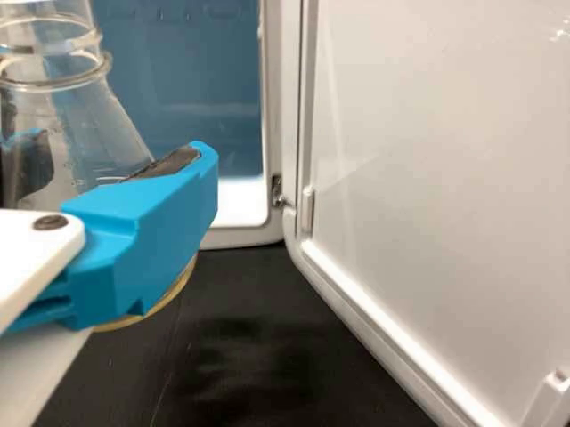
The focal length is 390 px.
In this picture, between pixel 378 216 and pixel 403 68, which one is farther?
pixel 378 216

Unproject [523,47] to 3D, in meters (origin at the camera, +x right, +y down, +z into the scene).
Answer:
(0.082, -0.057, 0.133)

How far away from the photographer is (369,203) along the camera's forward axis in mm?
226

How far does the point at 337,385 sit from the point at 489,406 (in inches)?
3.47

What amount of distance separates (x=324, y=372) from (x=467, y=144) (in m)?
0.166

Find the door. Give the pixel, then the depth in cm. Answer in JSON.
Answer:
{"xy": [445, 178], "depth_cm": 17.4}

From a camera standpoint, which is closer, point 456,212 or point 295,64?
point 456,212

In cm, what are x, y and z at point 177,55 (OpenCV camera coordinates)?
(-12.4, -19.0, 46.7)

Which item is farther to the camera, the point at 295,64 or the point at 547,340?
the point at 295,64

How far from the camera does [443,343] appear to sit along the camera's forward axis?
20.0 cm

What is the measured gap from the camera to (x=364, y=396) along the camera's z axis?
237 mm

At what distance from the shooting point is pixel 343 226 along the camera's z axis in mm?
257

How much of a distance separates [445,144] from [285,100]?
0.143m

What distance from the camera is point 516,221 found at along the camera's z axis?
15.0 cm

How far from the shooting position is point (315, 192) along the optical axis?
0.280 metres

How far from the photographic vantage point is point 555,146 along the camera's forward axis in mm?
131

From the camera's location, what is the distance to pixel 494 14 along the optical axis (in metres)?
0.139

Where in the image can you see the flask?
(62, 116)

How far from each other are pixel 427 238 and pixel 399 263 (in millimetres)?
28
